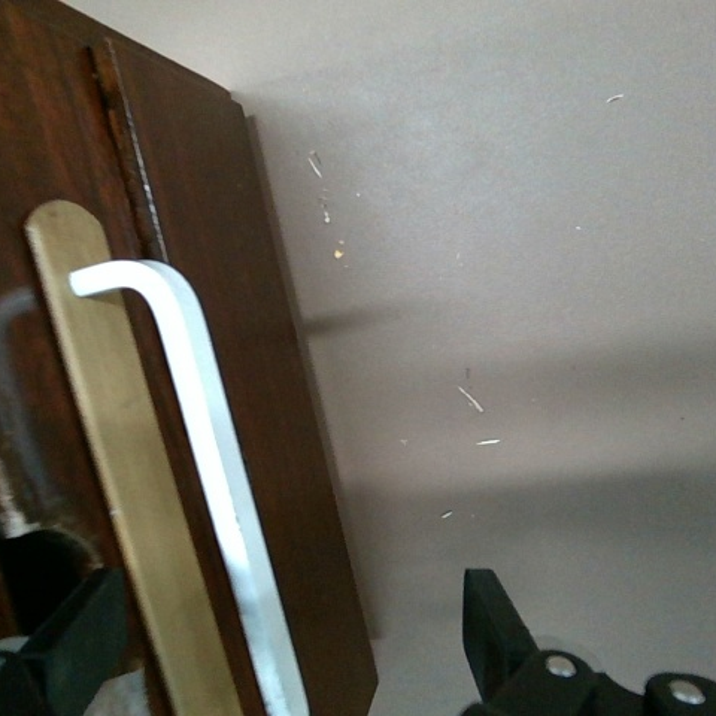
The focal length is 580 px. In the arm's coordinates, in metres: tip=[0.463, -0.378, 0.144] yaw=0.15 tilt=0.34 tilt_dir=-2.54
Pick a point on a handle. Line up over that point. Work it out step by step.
Handle: pixel (282, 657)
Where the gripper would land: (398, 419)
Error right in the picture ≈ -0.006 m
Error up in the picture ≈ -0.027 m
Picture right, in the arm's axes = (cos(yaw), sin(yaw)) = (cos(0.15), sin(0.15)) = (0.989, 0.149)
Picture up, in the arm's axes = (-sin(yaw), cos(yaw)) = (-0.149, 0.989)
Move = error right * picture right + error up * picture up = -0.006 * (0.989, 0.149) + (-0.027) * (-0.149, 0.989) = (-0.002, -0.028) m
Target = tip + move = (0.463, -0.378) + (-0.002, -0.028) = (0.461, -0.406) m
Length of the move = sqrt((-0.002)^2 + (-0.028)^2) = 0.028 m
Lined up already (within 0.02 m)? 0.028 >= 0.02, so no
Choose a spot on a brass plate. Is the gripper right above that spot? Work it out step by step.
Brass plate: pixel (118, 476)
Where the gripper would land: (398, 419)
Error right in the picture ≈ -0.048 m
Error up in the picture ≈ 0.032 m (measured parallel to the ground, though from here the point appears below the landing spot)
Picture right, in the arm's axes = (cos(yaw), sin(yaw)) = (cos(0.15), sin(0.15)) = (0.989, 0.149)
Picture up, in the arm's axes = (-sin(yaw), cos(yaw)) = (-0.149, 0.989)
Move = error right * picture right + error up * picture up = -0.048 * (0.989, 0.149) + 0.032 * (-0.149, 0.989) = (-0.052, 0.024) m
Target = tip + move = (0.463, -0.378) + (-0.052, 0.024) = (0.411, -0.354) m
Length of the move = sqrt((-0.052)^2 + 0.024^2) = 0.057 m
Lined up (within 0.02 m)? 0.057 >= 0.02, so no
